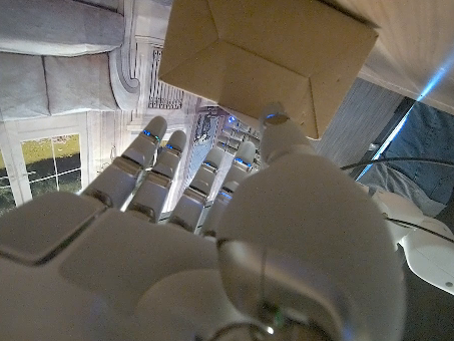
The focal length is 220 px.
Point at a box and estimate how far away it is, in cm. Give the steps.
Pixel: (261, 46)
Opposite edges: (171, 10), (350, 87)
Size in the image = sqrt((350 - 171)^2 + (87 - 10)^2) = 195 px
True size ≈ 14.5 cm
Distance = focal length * true size / size in the image = 220 * 14.5 / 195 = 16.4 cm
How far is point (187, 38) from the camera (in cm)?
16.4
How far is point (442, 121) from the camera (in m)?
0.934
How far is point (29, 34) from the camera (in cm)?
50.3
